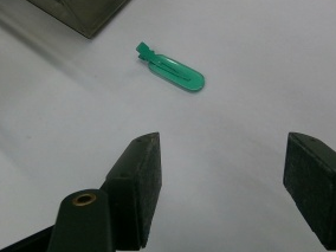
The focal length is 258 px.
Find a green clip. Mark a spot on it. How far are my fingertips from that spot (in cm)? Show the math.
Where the fingertips would meet: pixel (223, 153), depth ≈ 11.2 cm
Green clip: pixel (172, 70), depth ≈ 18.0 cm
Ahead = object depth − fingertip depth = 18.0 − 11.2 = 6.8 cm
Right of the fingertips ≈ -3.0 cm
Down from the fingertips ≈ -5.4 cm
Total distance = √(ahead² + right² + down²) = √(6.8² + (-3.0)² + (-5.4)²) = 9.2 cm
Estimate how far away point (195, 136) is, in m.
0.165
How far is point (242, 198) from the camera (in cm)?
14.9
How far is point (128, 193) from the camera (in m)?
0.068
